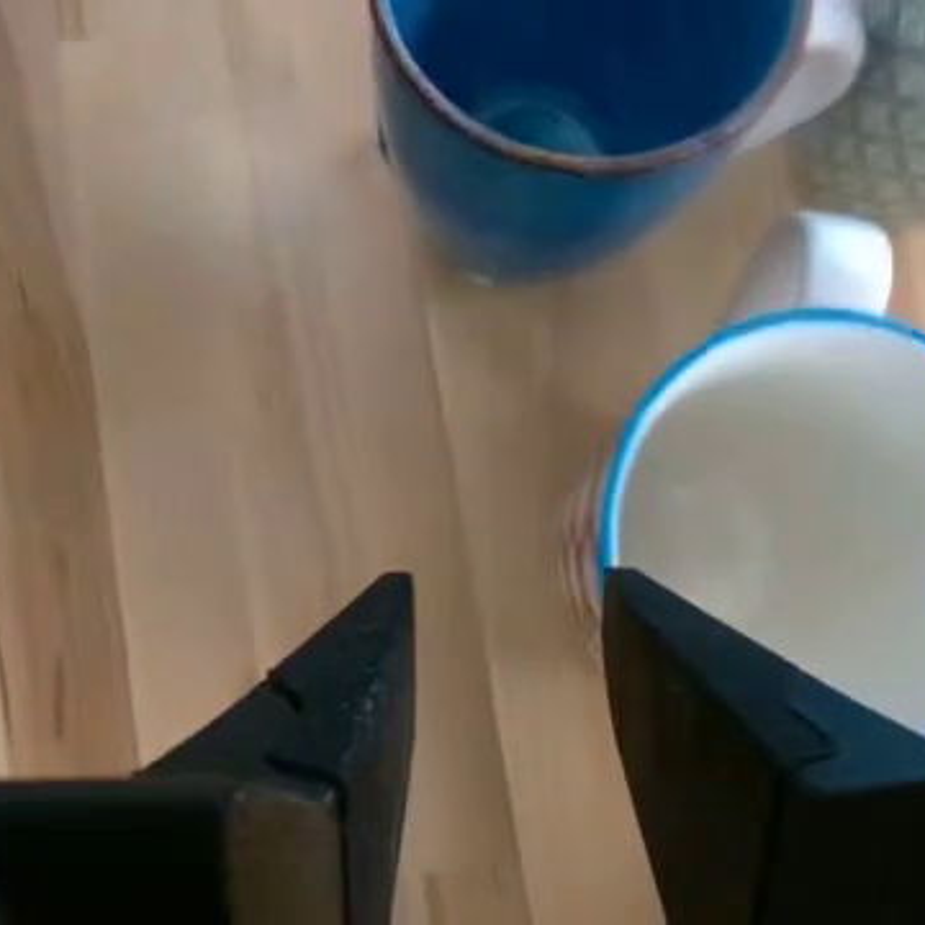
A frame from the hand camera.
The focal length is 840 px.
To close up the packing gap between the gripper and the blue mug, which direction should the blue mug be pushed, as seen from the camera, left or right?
Left
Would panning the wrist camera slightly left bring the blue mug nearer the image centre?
No
